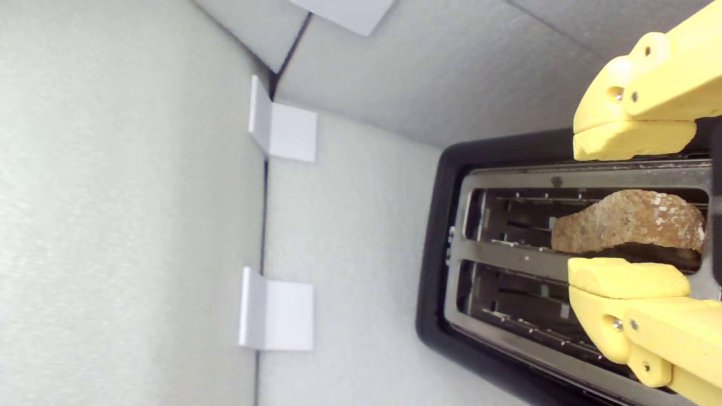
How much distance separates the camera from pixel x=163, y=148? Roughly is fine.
34 centimeters
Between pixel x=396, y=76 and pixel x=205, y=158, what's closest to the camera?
Pixel x=205, y=158
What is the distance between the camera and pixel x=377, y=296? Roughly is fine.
52 centimeters
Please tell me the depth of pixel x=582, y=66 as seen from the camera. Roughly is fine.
48 centimeters
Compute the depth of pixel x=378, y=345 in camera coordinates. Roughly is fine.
50 centimeters
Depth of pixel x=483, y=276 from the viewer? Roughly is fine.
43 centimeters
